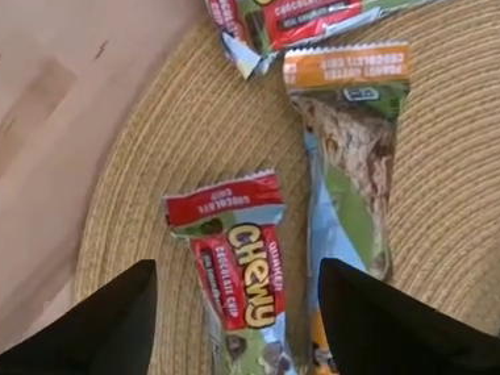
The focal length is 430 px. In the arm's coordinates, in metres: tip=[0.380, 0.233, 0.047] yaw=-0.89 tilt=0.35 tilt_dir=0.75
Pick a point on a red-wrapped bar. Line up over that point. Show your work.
Red-wrapped bar: pixel (238, 299)
Spot straight below the gripper: (229, 253)
Error right in the image ≈ 0.003 m
Error up in the image ≈ -0.015 m
Image right, in the arm's axes = (cos(yaw), sin(yaw)) = (cos(-0.89), sin(-0.89)) = (0.629, -0.777)
Image up, in the arm's axes = (-sin(yaw), cos(yaw)) = (0.777, 0.629)
Move = error right · image right + error up · image up = 0.003 · (0.629, -0.777) + (-0.015) · (0.777, 0.629) = (-0.010, -0.012) m
Goal = tip + move = (0.380, 0.233) + (-0.010, -0.012) = (0.370, 0.221) m
Length of the move = √((-0.010)² + (-0.012)²) = 0.016 m
Lined up before moving (within 0.02 m)? 0.016 < 0.02, so yes
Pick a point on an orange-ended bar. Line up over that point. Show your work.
Orange-ended bar: pixel (337, 174)
Spot straight below the gripper: (229, 253)
Error right in the image ≈ 0.035 m
Error up in the image ≈ 0.028 m
Image right, in the arm's axes = (cos(yaw), sin(yaw)) = (cos(-0.89), sin(-0.89)) = (0.629, -0.777)
Image up, in the arm's axes = (-sin(yaw), cos(yaw)) = (0.777, 0.629)
Move = error right · image right + error up · image up = 0.035 · (0.629, -0.777) + 0.028 · (0.777, 0.629) = (0.044, -0.010) m
Goal = tip + move = (0.380, 0.233) + (0.044, -0.010) = (0.424, 0.223) m
Length of the move = √(0.044² + (-0.010)²) = 0.045 m
Lined up before moving (within 0.02 m)? 0.045 ≥ 0.02, so no
